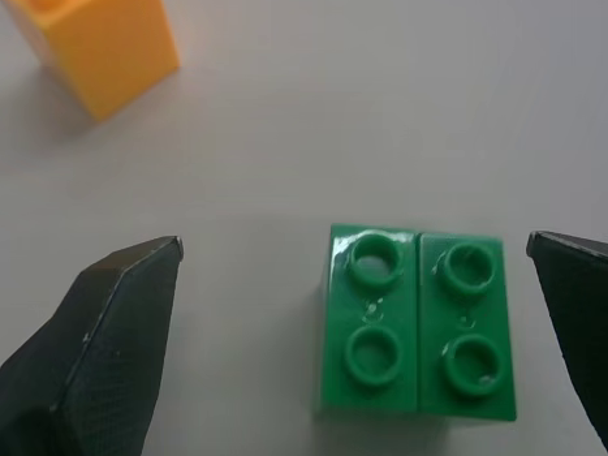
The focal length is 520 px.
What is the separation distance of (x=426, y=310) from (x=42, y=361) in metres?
0.061

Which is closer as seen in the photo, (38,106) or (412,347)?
(412,347)

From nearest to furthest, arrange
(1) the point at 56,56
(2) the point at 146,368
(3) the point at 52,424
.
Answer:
(3) the point at 52,424 → (2) the point at 146,368 → (1) the point at 56,56

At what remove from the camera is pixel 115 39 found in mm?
127

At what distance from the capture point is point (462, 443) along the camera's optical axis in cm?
10.4

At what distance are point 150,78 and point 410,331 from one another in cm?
10.1

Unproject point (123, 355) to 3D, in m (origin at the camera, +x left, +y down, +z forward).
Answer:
(0.025, 0.017, 0.070)

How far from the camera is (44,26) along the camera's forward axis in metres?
0.112

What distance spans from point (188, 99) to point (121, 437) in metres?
0.100

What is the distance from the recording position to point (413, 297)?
93 millimetres

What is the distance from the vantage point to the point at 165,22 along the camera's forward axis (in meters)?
0.133

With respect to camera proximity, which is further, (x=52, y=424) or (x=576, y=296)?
(x=576, y=296)

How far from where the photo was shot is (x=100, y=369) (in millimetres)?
63

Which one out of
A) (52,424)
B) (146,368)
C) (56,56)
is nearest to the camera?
(52,424)

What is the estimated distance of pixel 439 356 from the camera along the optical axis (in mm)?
88

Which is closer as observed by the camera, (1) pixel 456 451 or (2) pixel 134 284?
(2) pixel 134 284

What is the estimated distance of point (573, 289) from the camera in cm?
8.4

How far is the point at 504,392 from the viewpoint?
0.284ft

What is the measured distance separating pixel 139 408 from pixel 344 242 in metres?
0.045

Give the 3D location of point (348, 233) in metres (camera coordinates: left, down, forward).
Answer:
(-0.008, 0.001, 0.098)

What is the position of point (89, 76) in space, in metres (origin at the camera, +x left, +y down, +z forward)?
(0.055, -0.039, 0.129)
